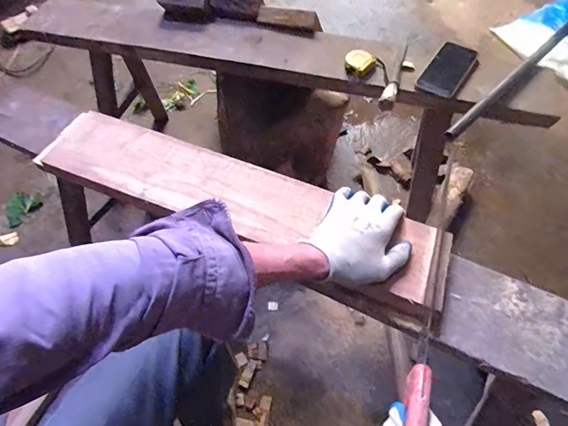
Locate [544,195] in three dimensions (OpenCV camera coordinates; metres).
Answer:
(0.833, -0.056, 1.233)

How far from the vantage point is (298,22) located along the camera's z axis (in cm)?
84.1

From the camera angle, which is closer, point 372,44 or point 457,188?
point 372,44

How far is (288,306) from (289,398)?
0.726ft

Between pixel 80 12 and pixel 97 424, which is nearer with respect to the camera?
pixel 97 424

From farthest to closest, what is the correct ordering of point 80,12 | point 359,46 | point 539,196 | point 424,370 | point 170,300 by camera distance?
point 539,196, point 80,12, point 359,46, point 424,370, point 170,300

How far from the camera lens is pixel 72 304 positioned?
264 mm

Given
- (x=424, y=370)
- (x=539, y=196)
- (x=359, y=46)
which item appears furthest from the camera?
(x=539, y=196)

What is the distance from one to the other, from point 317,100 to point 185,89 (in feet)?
2.56

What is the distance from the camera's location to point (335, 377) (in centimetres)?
90.8

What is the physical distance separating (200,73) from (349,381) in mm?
1198

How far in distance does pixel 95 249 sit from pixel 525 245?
3.863ft

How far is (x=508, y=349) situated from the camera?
47.4cm

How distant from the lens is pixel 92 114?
0.69 metres

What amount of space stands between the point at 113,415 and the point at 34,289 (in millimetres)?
277

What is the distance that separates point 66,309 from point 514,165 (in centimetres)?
142.1

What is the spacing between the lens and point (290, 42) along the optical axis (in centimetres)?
83.9

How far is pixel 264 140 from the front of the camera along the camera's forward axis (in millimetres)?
984

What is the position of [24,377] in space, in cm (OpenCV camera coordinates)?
(-17.7, 11.2, 24.3)

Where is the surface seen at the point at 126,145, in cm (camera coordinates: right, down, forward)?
(-27.2, -11.7, 62.2)

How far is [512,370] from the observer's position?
1.522 feet

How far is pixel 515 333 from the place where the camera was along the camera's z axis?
0.48 m

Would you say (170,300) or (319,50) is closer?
(170,300)
